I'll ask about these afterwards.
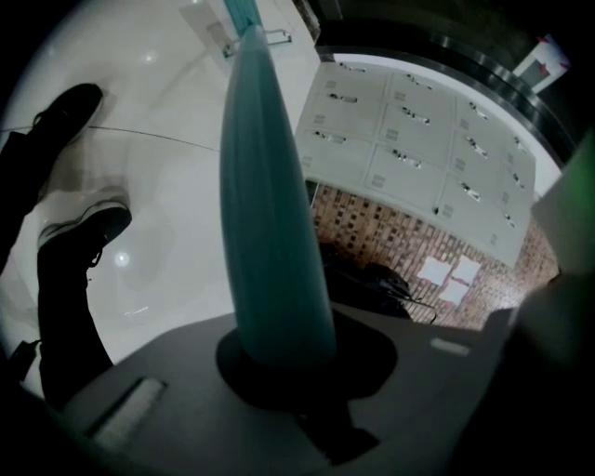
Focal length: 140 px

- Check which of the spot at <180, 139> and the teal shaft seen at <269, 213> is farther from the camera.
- the spot at <180, 139>
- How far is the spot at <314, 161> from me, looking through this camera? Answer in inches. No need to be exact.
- approximately 29 inches
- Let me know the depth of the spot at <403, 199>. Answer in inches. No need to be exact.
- approximately 24 inches
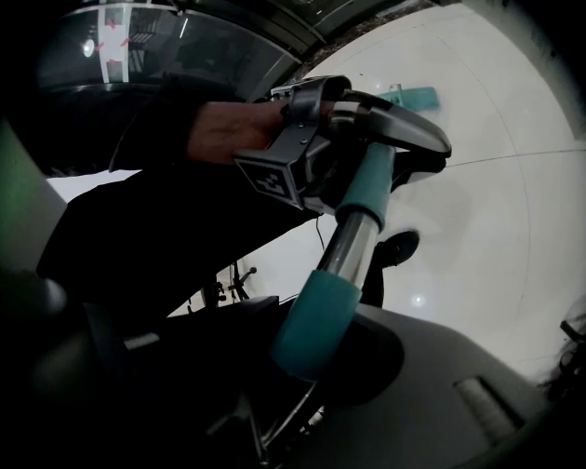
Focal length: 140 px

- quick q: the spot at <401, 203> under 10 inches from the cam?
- no
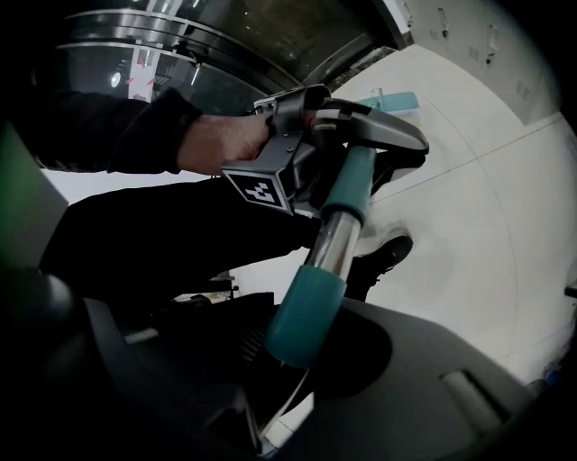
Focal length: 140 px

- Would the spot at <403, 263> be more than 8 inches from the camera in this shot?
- yes
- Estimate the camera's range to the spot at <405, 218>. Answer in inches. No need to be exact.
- approximately 17 inches
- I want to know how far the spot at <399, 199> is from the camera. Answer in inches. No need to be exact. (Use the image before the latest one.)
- approximately 17 inches
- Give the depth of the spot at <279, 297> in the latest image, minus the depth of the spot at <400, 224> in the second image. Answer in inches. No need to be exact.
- 18 inches
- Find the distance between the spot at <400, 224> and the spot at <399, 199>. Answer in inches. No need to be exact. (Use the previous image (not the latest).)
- approximately 4 inches
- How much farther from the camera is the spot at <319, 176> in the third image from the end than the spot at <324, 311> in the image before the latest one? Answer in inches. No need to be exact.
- 27 inches
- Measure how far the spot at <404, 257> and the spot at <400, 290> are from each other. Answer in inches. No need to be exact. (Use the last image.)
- approximately 5 inches
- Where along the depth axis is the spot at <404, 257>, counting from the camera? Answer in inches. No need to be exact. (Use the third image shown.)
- approximately 16 inches
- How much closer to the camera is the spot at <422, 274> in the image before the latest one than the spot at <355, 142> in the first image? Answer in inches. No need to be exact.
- 9 inches
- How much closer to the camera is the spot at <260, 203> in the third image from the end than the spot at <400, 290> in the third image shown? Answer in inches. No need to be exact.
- 14 inches
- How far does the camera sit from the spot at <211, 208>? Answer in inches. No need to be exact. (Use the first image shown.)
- approximately 19 inches
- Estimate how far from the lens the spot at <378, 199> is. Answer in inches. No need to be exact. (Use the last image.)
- approximately 20 inches
